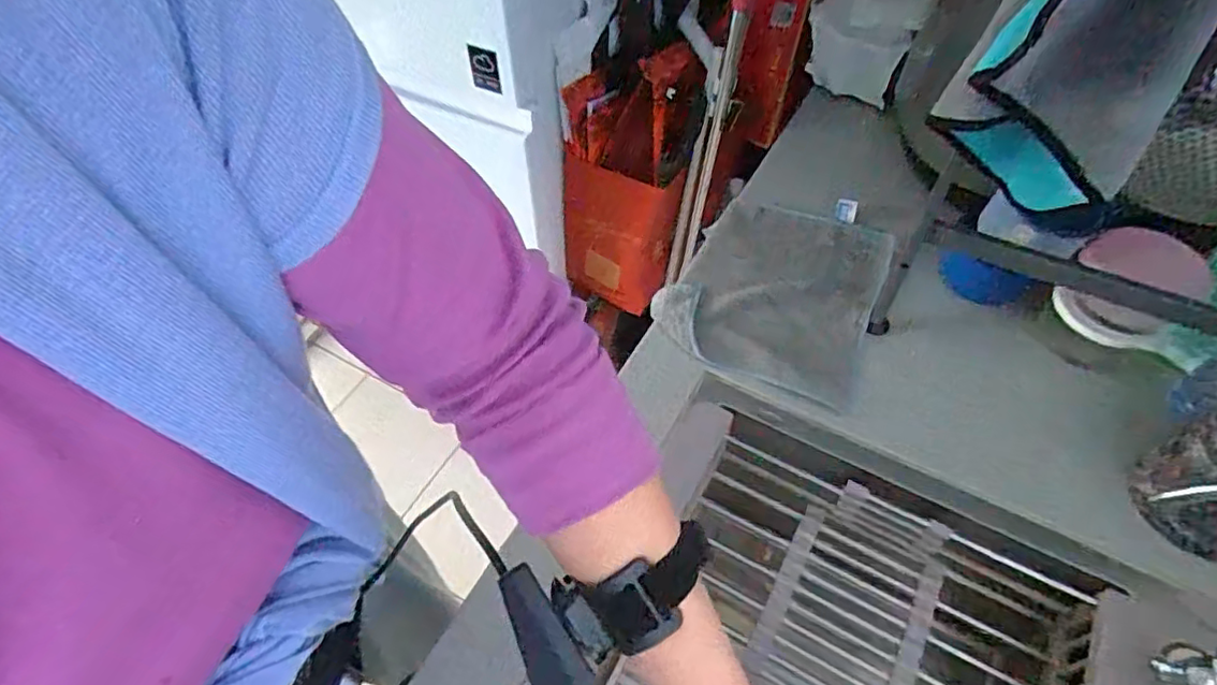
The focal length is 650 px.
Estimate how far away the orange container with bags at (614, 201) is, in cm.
96.1
